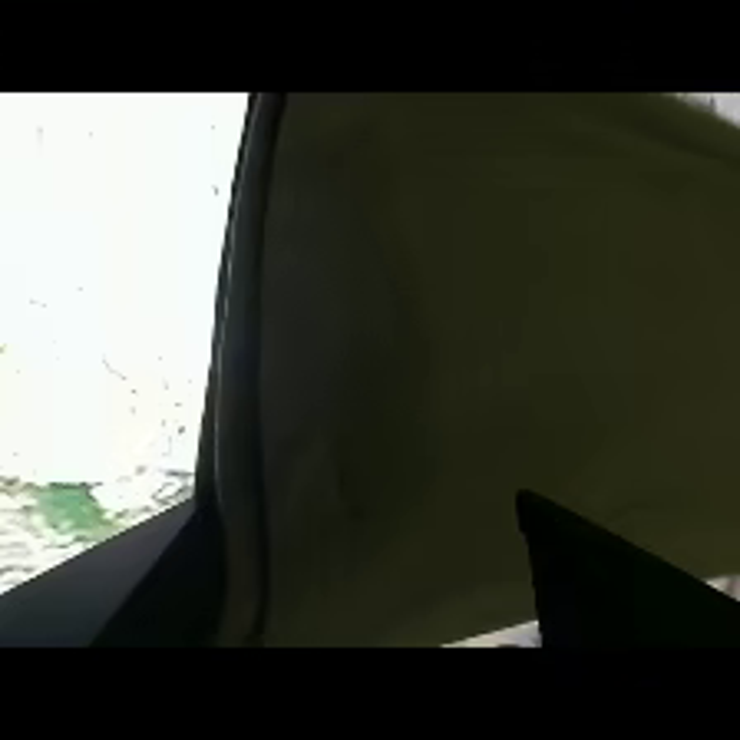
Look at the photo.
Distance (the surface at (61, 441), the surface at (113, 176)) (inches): 2.6
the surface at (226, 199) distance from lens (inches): 8.3
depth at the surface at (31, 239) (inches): 7.4
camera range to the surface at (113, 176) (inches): 7.7
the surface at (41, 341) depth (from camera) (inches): 7.5
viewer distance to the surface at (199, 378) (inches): 8.5
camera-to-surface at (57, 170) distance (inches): 7.4
